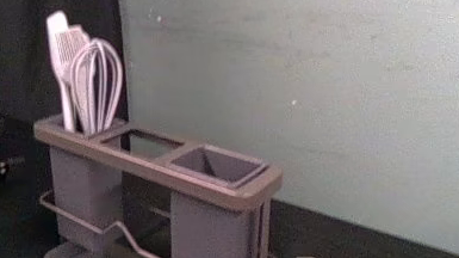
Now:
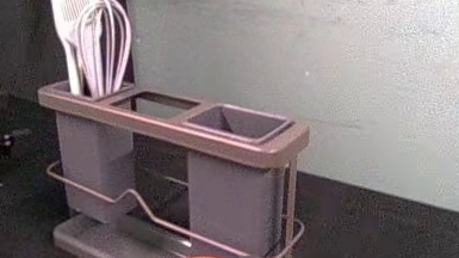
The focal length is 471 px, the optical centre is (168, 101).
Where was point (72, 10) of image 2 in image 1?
[67, 51]
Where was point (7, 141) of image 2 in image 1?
[2, 169]
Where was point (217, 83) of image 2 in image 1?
[207, 108]
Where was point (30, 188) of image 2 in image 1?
[22, 212]
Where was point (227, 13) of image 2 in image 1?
[218, 42]
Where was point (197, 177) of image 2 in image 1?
[178, 214]
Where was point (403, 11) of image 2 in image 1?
[385, 48]
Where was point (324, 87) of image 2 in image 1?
[310, 117]
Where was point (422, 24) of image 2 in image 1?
[403, 61]
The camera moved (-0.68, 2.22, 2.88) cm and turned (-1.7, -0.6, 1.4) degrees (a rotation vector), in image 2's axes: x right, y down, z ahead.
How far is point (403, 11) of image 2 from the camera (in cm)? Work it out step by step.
Same point in image 1: (385, 48)
Lens distortion: small
With the camera's turn undone = (385, 48) rotated by (1.7, 0.6, -1.4) degrees = (390, 28)
Parallax in y = 28 - 11 = 17 px
Pixels from centre = 28 - 101 = -73 px
Depth = (focal length * move down - pixels from centre * move ahead) / parallax = (471 * 2.22 - (-73) * 2.88) / 17 = (1045.62 - (-210.24)) / 17 = 1255.86 / 17 = 73.9 cm
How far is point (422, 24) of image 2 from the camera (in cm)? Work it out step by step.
Same point in image 1: (403, 61)
Lens distortion: small
With the camera's turn undone = (403, 61) rotated by (1.7, 0.6, -1.4) degrees = (409, 41)
Parallax in y = 41 - 24 = 17 px
Pixels from centre = 41 - 101 = -60 px
Depth = (focal length * move down - pixels from centre * move ahead) / parallax = (471 * 2.22 - (-60) * 2.88) / 17 = (1045.62 - (-172.8)) / 17 = 1218.42 / 17 = 71.7 cm
